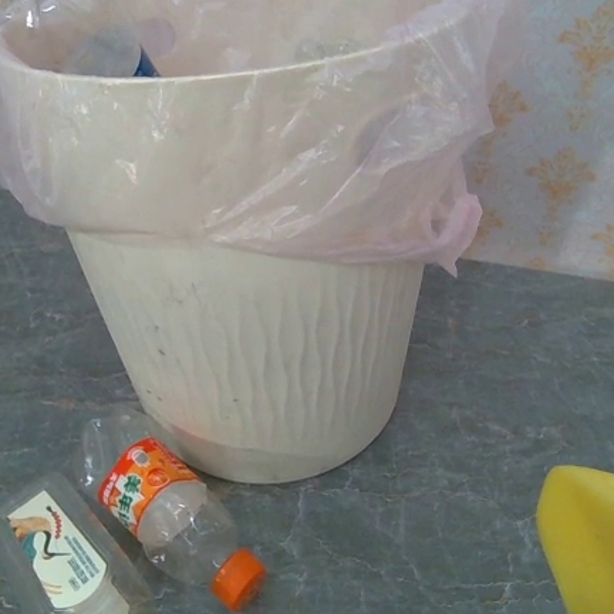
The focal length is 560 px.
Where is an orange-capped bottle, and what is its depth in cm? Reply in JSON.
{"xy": [130, 472], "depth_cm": 35.0}
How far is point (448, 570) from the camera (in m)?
0.345
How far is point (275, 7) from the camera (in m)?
0.390
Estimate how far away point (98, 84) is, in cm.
21.0
